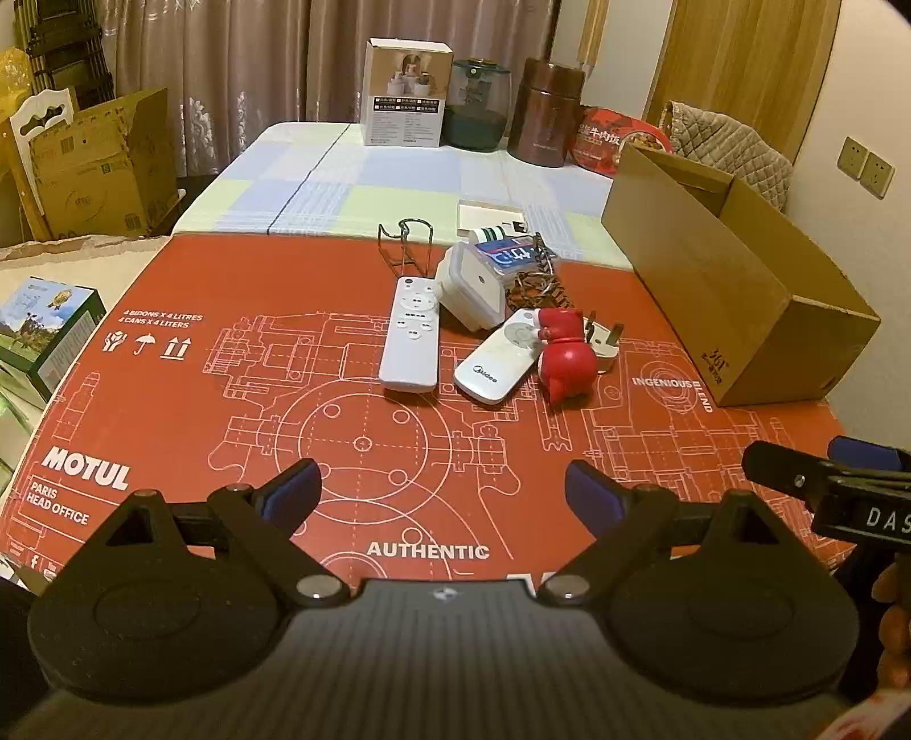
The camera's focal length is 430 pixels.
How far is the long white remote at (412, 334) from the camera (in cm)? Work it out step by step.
Real size ≈ 3.8 cm
Endpoints: (387, 333), (438, 335)
Size in the image = sqrt((438 - 387)^2 + (335 - 333)^2) = 51 px
Depth = focal length * real size / size in the image = 430 * 3.8 / 51 = 32.0 cm
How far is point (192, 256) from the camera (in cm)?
39.0
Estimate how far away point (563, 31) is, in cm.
106.4
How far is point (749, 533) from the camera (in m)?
0.073
